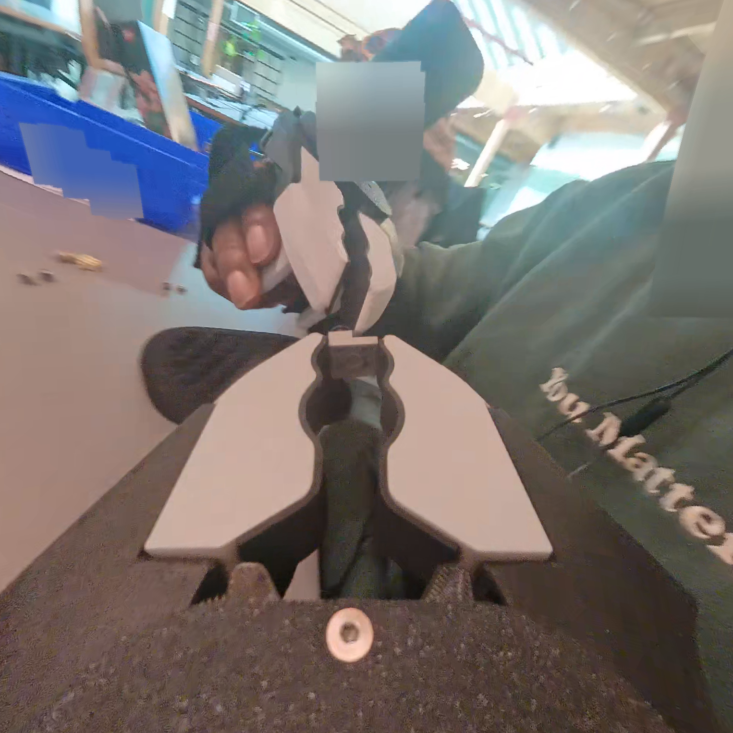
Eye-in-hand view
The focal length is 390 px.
The range from the camera to the grey table @ (x=20, y=406) is 9.2 in.
The small grey studded brick @ (x=351, y=357) and pixel (x=554, y=344) are 7.2 in apart.
The distance from the camera to the small grey studded brick @ (x=351, y=357) comes out to 5.1 in.
